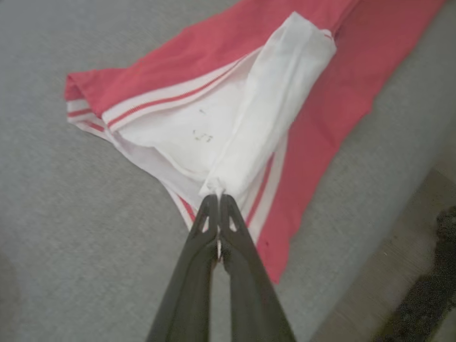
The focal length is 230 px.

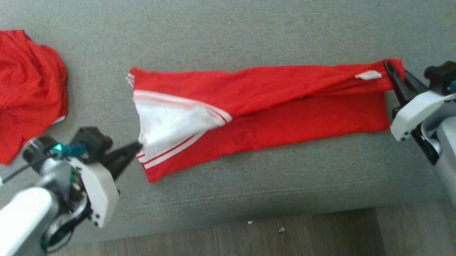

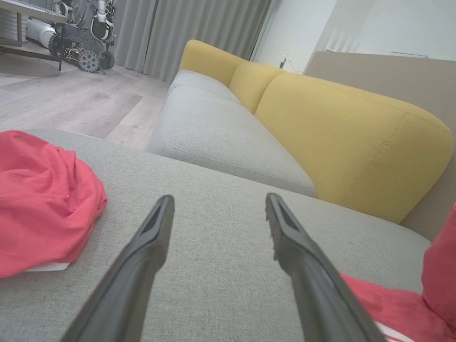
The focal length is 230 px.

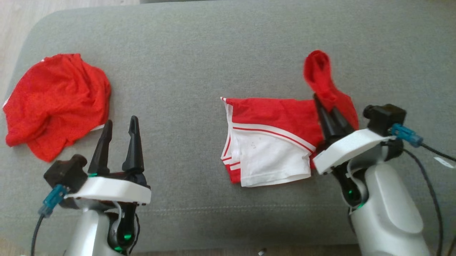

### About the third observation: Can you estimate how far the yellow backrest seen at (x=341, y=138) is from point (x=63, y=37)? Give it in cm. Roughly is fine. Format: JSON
{"answer_cm": 282}

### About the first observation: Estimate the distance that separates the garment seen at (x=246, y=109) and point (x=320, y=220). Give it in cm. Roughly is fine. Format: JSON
{"answer_cm": 11}

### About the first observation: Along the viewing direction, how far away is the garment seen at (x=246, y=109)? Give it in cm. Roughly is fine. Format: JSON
{"answer_cm": 13}

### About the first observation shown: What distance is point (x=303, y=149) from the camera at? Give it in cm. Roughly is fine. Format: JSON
{"answer_cm": 18}

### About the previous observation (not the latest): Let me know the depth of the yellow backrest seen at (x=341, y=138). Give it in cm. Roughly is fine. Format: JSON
{"answer_cm": 83}

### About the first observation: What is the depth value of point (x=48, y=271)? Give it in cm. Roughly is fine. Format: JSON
{"answer_cm": 14}

